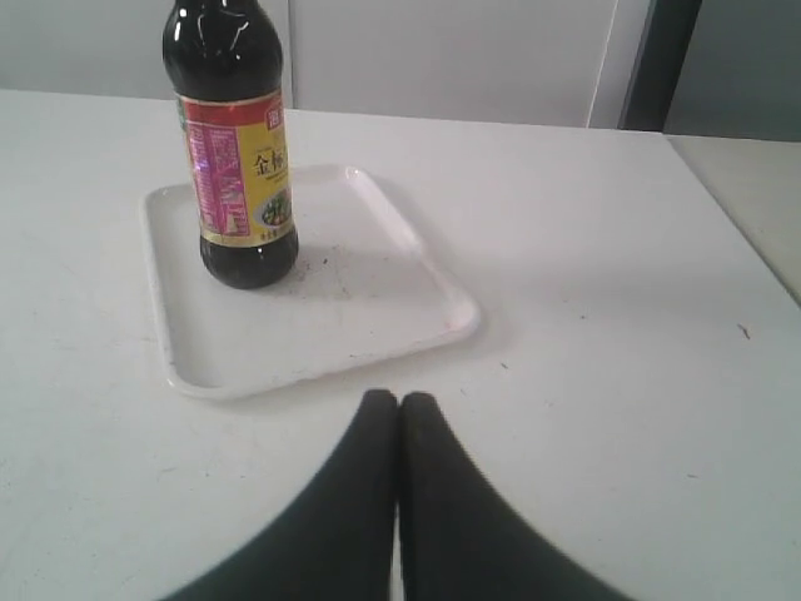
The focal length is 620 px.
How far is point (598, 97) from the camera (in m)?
1.09
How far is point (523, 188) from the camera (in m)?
0.57
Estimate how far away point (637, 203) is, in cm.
55.5
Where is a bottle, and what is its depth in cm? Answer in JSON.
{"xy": [220, 44], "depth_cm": 32.2}
